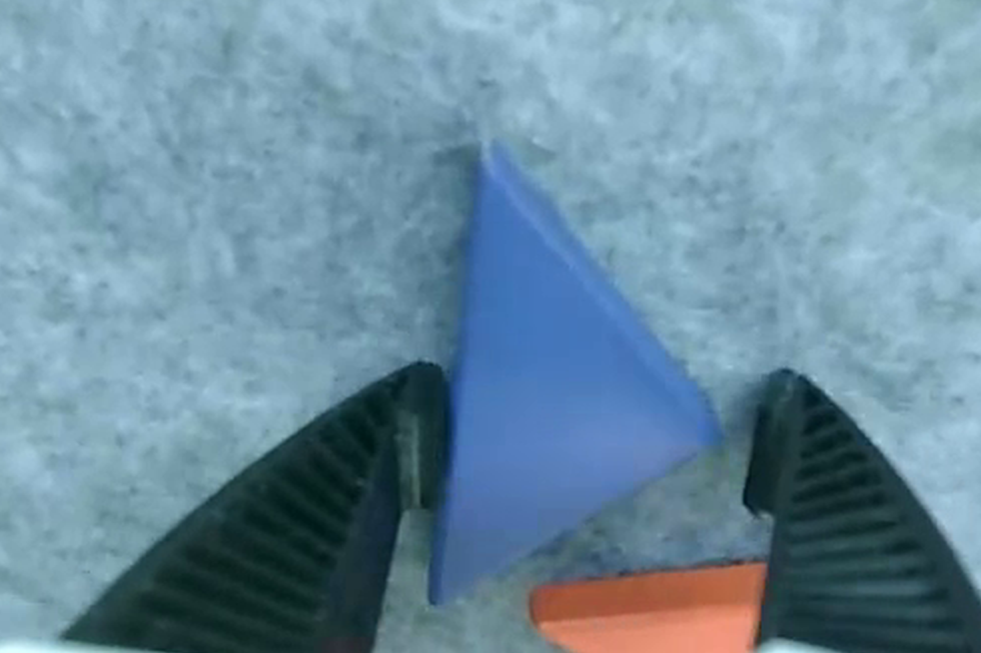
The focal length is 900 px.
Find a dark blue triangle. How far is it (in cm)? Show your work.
Position in the image: (550, 382)
Edge pixels: (455, 373), (705, 402)
Size in the image = √((705 − 455)² + (402 − 373)²) = 252 px
Physical size ≈ 3.0 cm
Distance = focal length × physical size ÷ size in the image = 900 × 3.0 ÷ 252 = 10.7 cm
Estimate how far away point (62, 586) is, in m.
0.136
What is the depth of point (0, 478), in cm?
12.8
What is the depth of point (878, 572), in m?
0.087
